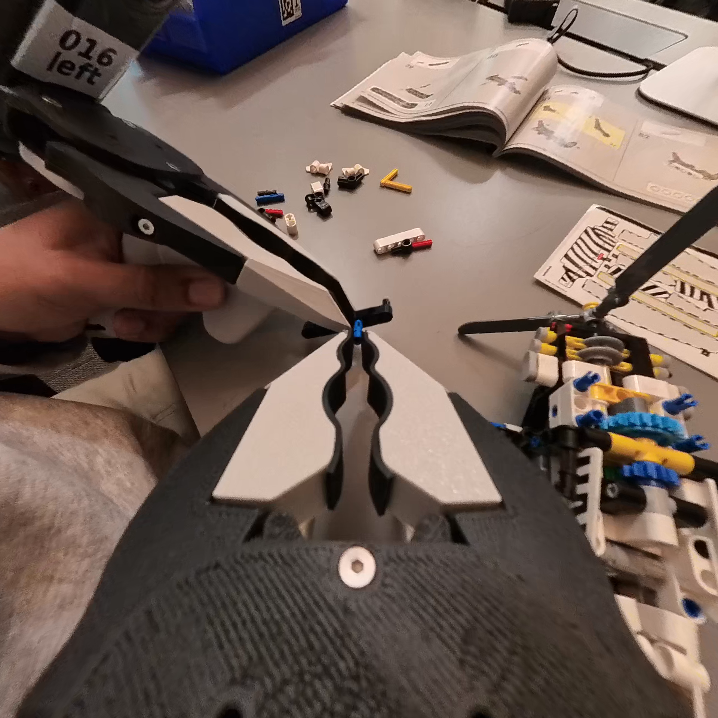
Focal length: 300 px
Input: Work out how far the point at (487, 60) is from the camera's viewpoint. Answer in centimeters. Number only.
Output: 29.8
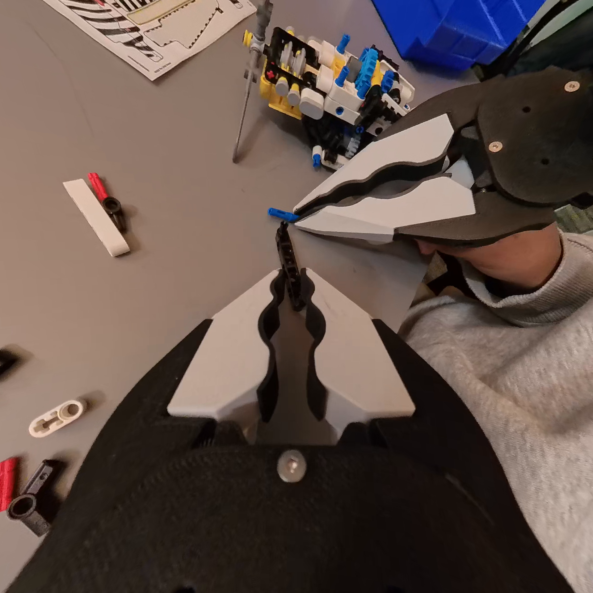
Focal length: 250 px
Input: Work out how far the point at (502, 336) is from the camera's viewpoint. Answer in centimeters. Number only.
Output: 21.0
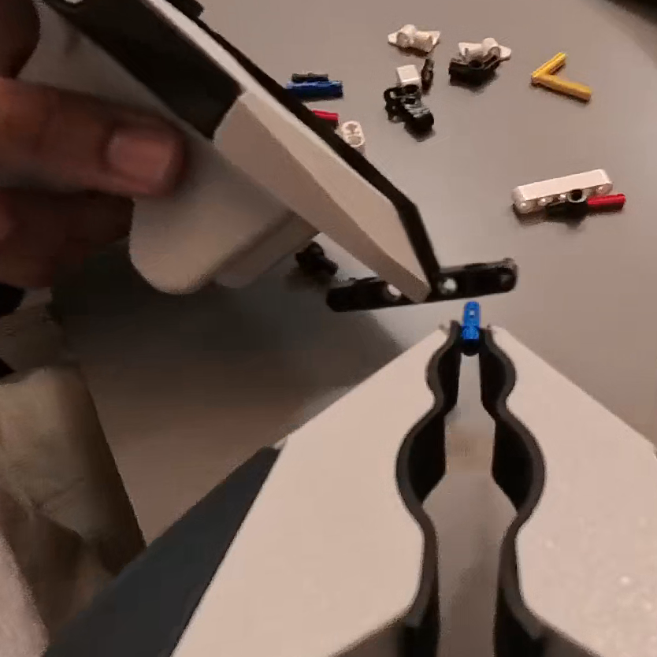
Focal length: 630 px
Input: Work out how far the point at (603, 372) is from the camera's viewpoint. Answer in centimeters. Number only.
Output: 19.3
